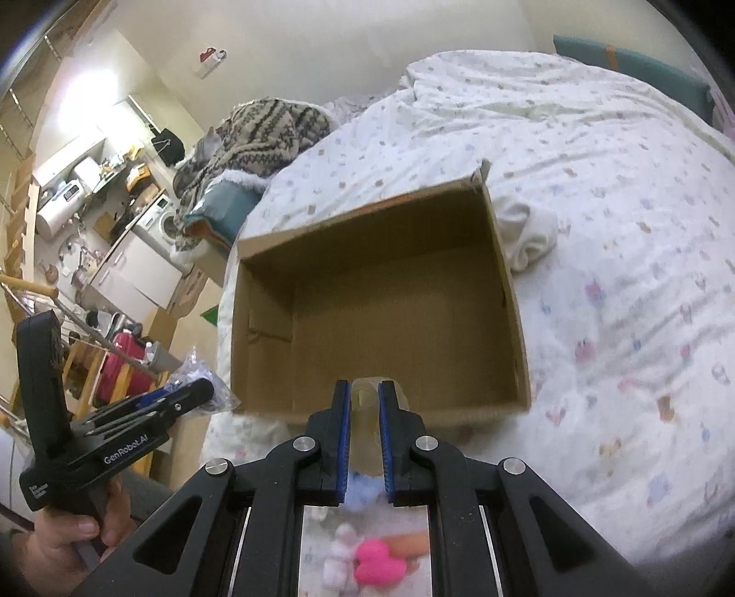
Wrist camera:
the translucent tape roll near x=365, y=395 observed depth:
0.121 m.
the surface at x=572, y=474 depth from viewpoint:
0.160 m.
the surface at x=393, y=374 z distance from camera:
0.304 m.
straight-line distance the translucent tape roll near x=365, y=395 to the surface at x=536, y=194:
0.413 m.
camera range gap the surface at x=435, y=103 over the surface at x=350, y=328:
0.355 m.
the surface at x=536, y=194 depth (from camera):
0.347 m.
the surface at x=506, y=390 distance from viewpoint:
0.244 m.
direct distance the surface at x=557, y=243–the surface at x=435, y=103:
0.725 m.
